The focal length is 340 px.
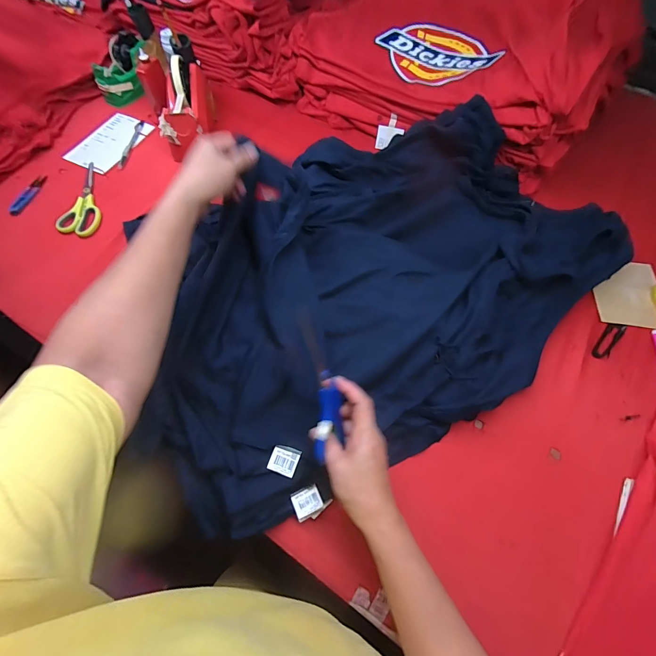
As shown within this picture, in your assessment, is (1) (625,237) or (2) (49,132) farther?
(2) (49,132)

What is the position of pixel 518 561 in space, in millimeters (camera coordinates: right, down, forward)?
(226, 277, 398)

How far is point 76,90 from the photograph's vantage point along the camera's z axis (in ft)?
2.431

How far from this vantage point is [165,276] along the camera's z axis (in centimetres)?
32.7

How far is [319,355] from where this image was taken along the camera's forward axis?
17.38 inches

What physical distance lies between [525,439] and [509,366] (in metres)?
0.102

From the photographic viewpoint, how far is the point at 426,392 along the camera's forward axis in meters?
0.435

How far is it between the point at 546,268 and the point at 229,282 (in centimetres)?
43.9

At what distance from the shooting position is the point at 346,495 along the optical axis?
0.325 meters

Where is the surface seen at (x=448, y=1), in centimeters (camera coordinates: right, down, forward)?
(23.9, -64.7, 66.4)

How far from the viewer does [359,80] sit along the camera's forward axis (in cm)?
66.2

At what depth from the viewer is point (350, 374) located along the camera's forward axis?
0.441 m

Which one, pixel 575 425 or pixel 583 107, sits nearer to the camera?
pixel 575 425

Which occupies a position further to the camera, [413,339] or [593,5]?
[593,5]

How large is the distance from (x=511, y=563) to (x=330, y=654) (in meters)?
0.259

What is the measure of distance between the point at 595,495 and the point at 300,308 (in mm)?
441

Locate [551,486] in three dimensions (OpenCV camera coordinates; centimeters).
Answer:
(28.7, 20.3, 43.0)

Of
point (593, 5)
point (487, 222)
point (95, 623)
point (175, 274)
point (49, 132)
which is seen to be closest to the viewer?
point (95, 623)

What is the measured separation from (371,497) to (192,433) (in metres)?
0.230

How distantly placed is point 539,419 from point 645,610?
211mm

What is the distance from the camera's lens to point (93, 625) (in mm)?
178

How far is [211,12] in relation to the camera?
2.236 ft

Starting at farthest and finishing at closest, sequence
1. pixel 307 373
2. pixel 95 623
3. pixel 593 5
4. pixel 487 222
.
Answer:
pixel 593 5
pixel 487 222
pixel 307 373
pixel 95 623
